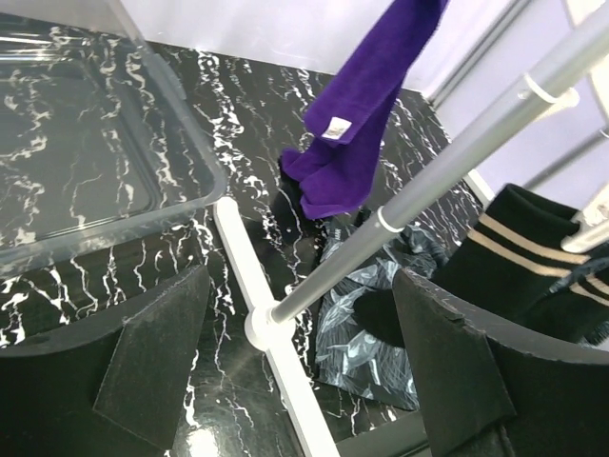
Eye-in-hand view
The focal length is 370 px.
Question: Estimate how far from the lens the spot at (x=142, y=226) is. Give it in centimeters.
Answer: 42.3 cm

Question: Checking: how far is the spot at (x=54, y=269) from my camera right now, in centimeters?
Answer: 40.0 cm

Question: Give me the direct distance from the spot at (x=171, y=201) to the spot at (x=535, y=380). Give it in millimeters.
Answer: 504 mm

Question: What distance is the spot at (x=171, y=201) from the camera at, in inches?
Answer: 19.9 in

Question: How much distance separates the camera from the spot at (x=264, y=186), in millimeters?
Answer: 590 mm

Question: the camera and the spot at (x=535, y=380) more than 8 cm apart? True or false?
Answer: False

